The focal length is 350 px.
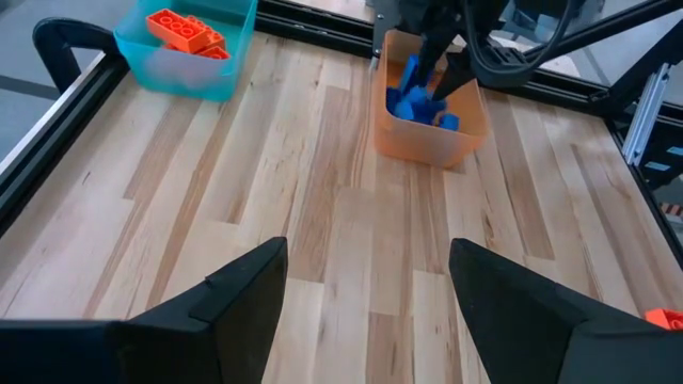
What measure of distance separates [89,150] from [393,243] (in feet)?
1.077

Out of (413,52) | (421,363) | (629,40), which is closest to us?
(421,363)

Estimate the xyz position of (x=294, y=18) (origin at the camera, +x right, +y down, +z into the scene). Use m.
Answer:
(-0.081, -0.287, 0.559)

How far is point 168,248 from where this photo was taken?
0.313 m

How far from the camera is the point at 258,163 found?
15.30 inches

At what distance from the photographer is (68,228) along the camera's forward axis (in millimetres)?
302

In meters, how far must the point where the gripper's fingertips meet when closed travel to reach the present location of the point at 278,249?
0.032

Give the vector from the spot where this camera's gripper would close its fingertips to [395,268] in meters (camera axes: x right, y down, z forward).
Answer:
(0.042, 0.055, 0.241)

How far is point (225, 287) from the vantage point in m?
0.071

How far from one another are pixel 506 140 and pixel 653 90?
0.841 ft

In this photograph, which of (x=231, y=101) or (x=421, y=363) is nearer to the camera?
(x=421, y=363)

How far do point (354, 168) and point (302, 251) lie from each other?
0.127m

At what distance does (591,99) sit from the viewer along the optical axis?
58.9 centimetres

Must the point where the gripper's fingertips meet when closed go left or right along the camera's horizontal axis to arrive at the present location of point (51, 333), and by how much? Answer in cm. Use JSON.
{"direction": "left", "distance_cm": 4.0}

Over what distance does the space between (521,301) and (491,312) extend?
0.52 inches

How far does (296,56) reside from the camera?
518 millimetres

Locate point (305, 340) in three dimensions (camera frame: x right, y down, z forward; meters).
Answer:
(-0.032, 0.124, 0.294)

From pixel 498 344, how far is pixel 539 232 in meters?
0.395

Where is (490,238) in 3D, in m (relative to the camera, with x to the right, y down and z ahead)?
(0.169, 0.050, 0.398)

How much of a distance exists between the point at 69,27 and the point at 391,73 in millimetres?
403

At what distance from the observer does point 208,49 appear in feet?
1.459

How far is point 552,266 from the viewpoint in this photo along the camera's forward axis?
1.293 feet

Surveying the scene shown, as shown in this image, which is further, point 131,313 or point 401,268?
point 401,268

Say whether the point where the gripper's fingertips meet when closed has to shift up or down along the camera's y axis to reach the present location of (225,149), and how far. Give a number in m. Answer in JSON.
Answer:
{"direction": "up", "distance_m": 0.070}

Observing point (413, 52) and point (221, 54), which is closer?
point (221, 54)

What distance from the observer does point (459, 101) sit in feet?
1.574

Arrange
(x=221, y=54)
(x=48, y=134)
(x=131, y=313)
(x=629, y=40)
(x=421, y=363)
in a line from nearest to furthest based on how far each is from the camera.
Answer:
(x=131, y=313) < (x=421, y=363) < (x=48, y=134) < (x=221, y=54) < (x=629, y=40)
